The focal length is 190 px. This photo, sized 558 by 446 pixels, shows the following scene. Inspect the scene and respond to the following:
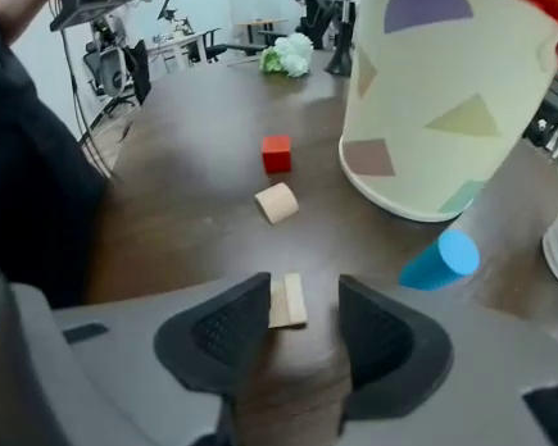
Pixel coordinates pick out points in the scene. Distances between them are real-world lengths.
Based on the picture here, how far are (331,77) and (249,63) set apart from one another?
29.6 cm

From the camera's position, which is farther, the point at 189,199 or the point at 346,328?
the point at 189,199

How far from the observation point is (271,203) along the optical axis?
17.8 centimetres

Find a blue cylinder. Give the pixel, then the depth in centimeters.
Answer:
[439, 259], 9.0 centimeters

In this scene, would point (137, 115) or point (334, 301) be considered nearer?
point (334, 301)

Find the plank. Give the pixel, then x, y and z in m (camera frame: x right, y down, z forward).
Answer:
(289,299), at (0.007, 0.057, 0.144)

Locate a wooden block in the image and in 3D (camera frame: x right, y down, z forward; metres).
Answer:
(277, 203), at (-0.001, -0.018, 0.179)

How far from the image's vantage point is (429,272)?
101 mm

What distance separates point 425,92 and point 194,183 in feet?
0.77

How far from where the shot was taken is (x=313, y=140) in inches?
9.52

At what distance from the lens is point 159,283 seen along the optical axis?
0.527ft

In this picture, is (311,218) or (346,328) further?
(311,218)

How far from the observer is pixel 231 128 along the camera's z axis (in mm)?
275

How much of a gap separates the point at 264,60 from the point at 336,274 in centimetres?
53.8

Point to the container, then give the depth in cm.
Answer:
(436, 117), 8.4 cm

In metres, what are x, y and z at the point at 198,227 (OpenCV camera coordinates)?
(-0.079, 0.006, 0.187)

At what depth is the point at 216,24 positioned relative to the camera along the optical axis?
8.231 feet

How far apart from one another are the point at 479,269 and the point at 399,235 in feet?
0.29

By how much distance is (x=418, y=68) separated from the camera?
0.233 feet

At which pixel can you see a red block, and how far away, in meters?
[275, 154], 0.194 meters

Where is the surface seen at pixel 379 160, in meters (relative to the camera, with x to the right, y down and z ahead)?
(0.085, -0.051, 0.144)

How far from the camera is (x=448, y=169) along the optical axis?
0.11 meters
